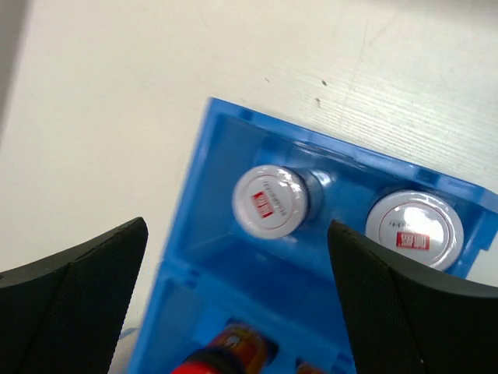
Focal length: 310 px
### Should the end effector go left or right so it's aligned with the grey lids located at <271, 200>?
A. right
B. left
A

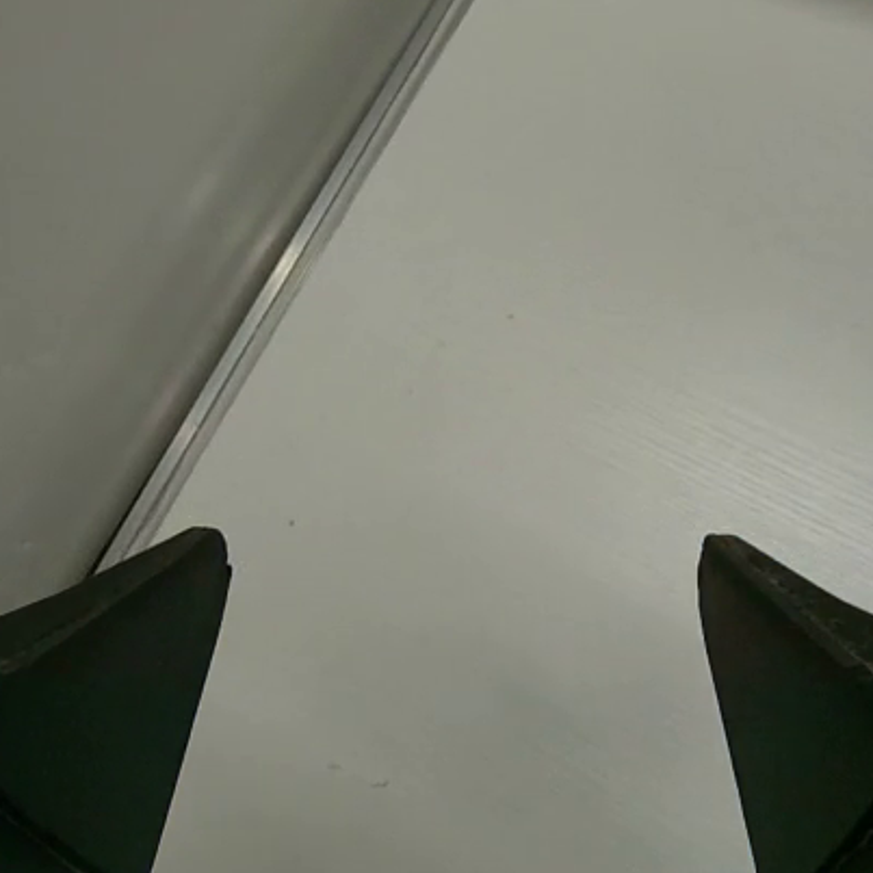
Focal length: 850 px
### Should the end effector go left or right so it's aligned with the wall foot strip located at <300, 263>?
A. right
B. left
B

